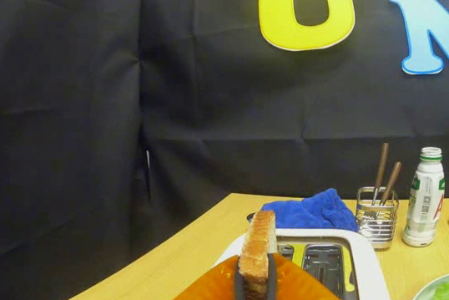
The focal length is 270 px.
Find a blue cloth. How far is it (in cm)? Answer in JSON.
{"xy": [319, 212], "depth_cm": 49.8}
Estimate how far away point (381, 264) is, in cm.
39.3
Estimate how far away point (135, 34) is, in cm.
85.5
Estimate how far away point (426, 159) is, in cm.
40.5
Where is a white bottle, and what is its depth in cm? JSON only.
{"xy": [426, 185], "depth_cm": 40.2}
